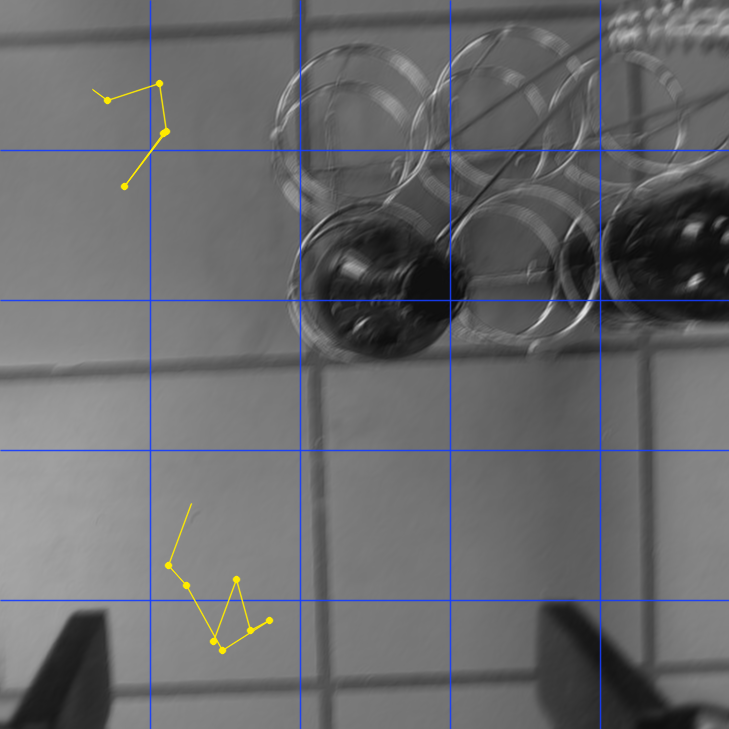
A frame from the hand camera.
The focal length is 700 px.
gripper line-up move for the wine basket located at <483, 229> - 143 millimetres to the right; 122 millimetres up
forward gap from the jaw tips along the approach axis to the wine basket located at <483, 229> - 355 millimetres
